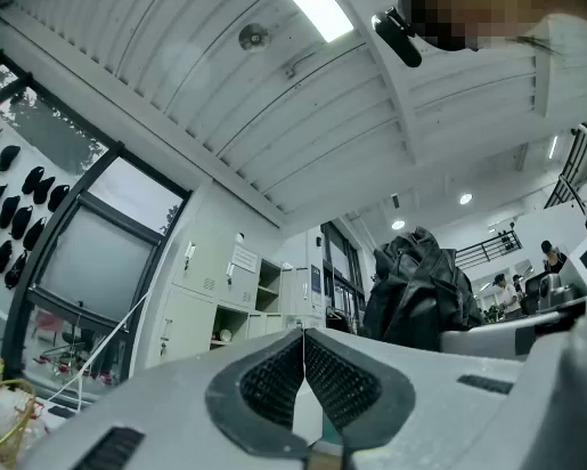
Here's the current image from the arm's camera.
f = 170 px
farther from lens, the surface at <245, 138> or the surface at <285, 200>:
surface at <285, 200>
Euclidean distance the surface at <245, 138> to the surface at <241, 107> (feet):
1.1
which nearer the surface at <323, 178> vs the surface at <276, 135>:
surface at <276, 135>
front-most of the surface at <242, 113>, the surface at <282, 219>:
surface at <242, 113>
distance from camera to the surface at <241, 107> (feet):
4.5
